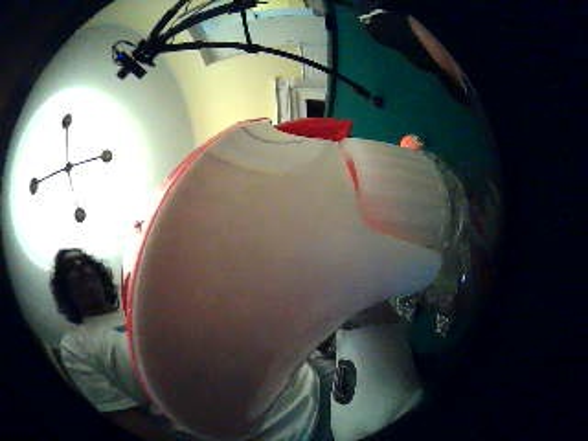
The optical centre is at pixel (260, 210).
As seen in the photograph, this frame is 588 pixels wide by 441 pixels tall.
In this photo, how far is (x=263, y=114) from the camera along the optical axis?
2.61 metres

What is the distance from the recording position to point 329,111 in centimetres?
76.2

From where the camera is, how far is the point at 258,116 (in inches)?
104.92
